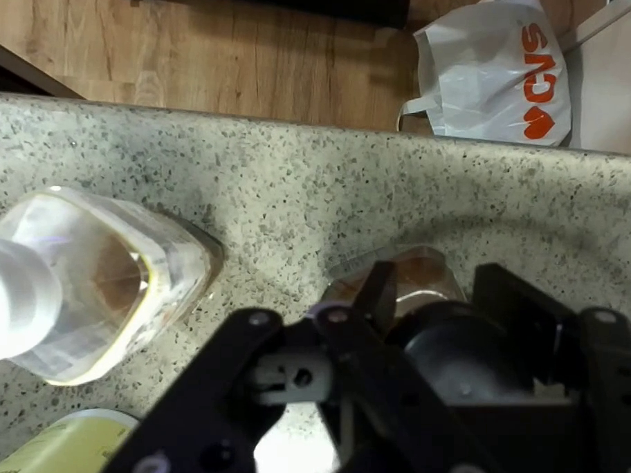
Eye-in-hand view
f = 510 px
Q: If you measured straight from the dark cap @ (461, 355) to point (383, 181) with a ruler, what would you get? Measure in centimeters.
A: It comes to 23.2 centimeters.
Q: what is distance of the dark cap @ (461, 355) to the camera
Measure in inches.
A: Roughly 4.9 inches.
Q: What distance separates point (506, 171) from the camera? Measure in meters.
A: 0.349 meters, roughly.
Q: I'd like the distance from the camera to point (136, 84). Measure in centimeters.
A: About 117.1 centimeters.
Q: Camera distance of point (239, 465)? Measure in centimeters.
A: Depth: 8.5 centimeters.
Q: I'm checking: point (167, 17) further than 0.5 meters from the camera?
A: Yes.
